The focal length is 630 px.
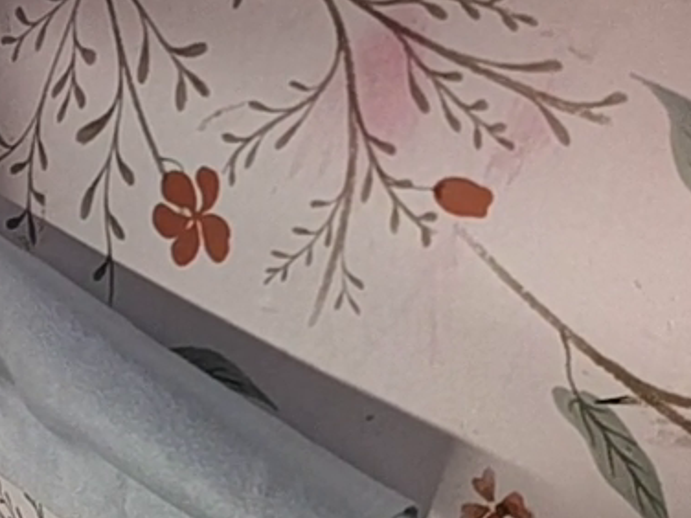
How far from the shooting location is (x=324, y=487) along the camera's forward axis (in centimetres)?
7.9

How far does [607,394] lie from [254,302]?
2.21 inches

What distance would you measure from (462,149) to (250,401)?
5.3 centimetres

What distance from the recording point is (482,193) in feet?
0.27

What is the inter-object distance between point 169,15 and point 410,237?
0.06m

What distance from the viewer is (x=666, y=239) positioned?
0.07m

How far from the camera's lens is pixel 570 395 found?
79mm

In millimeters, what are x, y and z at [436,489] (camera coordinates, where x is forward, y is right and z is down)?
(88, 14, 34)

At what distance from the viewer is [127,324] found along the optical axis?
0.345 feet

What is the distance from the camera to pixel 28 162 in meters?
0.13

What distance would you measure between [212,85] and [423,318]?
0.176ft

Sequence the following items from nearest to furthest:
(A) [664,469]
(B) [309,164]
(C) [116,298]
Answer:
(A) [664,469] < (B) [309,164] < (C) [116,298]

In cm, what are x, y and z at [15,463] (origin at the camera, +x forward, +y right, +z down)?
(13.2, -8.0, 4.9)

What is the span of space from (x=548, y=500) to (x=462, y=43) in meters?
0.07

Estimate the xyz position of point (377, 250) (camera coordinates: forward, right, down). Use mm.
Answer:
(91, 5, -1)

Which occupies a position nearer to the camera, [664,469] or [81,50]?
[664,469]

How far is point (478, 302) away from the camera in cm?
8.4

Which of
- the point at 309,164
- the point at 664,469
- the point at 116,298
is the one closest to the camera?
the point at 664,469

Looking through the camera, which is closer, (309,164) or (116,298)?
(309,164)

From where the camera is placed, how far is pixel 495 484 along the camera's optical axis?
8.4cm

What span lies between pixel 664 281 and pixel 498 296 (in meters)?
0.02

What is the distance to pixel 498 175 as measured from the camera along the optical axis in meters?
0.08

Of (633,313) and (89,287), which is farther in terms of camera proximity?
(89,287)
